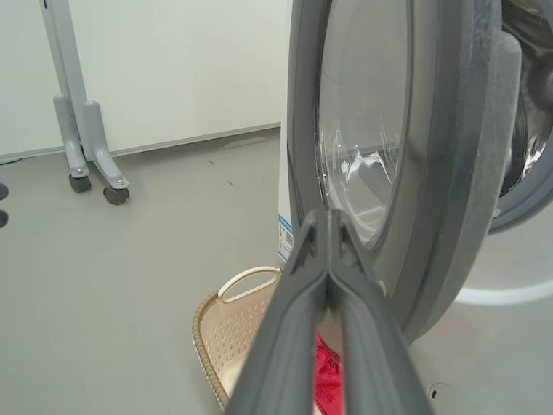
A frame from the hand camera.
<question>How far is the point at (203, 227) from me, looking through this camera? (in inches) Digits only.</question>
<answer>38.1</answer>
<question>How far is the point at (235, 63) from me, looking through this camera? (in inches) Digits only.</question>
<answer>48.2</answer>
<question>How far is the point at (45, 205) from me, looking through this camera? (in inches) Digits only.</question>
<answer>42.5</answer>
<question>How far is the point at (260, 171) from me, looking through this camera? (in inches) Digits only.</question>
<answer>50.8</answer>
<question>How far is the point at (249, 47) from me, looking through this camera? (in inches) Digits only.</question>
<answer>48.0</answer>
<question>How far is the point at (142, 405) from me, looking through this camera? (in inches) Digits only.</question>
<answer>21.0</answer>
